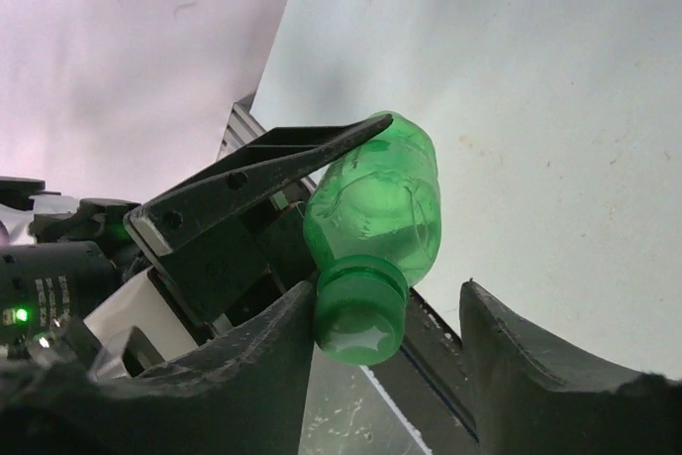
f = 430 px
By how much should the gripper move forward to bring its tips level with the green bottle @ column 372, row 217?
3.3cm.

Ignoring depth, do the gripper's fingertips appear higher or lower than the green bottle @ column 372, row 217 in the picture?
Lower.

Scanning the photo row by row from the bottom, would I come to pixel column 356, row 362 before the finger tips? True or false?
True.

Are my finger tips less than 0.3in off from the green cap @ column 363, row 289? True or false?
False.

